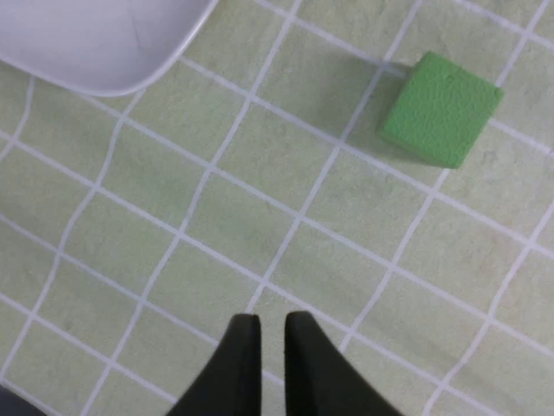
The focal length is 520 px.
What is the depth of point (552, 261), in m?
0.242
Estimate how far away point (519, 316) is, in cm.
24.5
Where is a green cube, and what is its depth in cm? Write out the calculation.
Location: (439, 110)
Edges: (401, 89), (479, 135)
Size in the image = sqrt((479 - 401)**2 + (135 - 89)**2) = 91 px
Real size ~ 3.6 cm
Distance = focal length * real size / size in the image = 520 * 3.6 / 91 = 20.6 cm
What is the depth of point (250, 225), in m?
0.258
